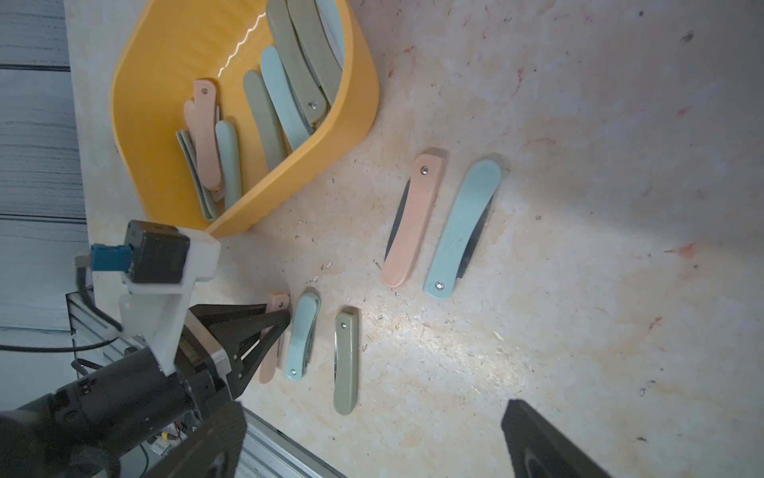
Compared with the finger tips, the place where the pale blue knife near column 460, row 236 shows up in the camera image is higher.
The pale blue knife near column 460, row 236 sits 12.7 cm from the gripper's fingertips.
